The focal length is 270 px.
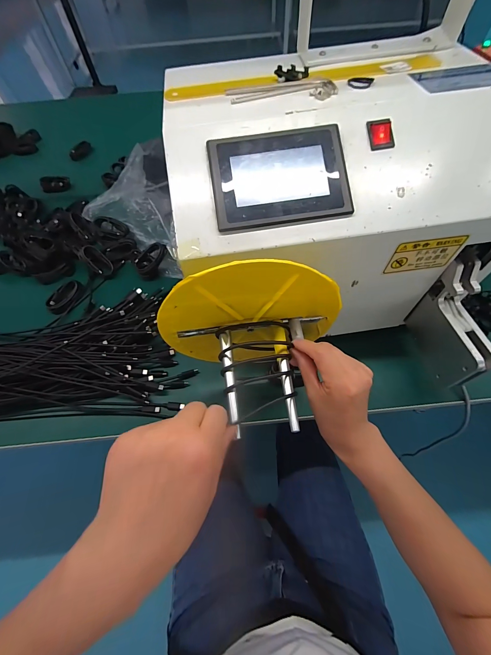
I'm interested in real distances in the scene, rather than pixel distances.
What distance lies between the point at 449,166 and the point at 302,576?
0.592m

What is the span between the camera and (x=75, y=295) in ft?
1.746

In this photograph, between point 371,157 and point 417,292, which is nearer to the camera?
point 371,157

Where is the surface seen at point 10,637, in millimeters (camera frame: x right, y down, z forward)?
(-152, 201, 178)

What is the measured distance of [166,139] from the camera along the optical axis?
291mm

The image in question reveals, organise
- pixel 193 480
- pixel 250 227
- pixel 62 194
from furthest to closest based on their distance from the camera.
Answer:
pixel 62 194 → pixel 250 227 → pixel 193 480

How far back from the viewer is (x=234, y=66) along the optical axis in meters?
0.360

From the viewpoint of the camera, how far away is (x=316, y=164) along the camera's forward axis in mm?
284

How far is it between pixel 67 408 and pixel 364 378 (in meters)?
0.435

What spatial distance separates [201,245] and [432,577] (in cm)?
41.5

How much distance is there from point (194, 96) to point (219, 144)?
0.103m

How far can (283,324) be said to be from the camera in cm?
31.4

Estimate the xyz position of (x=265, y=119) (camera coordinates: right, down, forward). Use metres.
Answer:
(0.022, -0.225, 0.297)

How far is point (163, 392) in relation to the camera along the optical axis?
0.453 metres

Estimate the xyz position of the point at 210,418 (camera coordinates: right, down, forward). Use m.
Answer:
(-0.026, 0.068, 0.205)

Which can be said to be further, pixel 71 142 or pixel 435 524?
pixel 71 142

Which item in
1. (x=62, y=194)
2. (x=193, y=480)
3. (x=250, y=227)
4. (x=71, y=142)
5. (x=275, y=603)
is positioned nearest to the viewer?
(x=193, y=480)

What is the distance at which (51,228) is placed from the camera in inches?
23.17

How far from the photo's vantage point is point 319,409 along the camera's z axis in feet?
0.884

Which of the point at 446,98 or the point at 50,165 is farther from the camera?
the point at 50,165

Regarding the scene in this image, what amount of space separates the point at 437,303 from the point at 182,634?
608 millimetres

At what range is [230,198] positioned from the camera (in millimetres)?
280

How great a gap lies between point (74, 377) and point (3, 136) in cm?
87.5
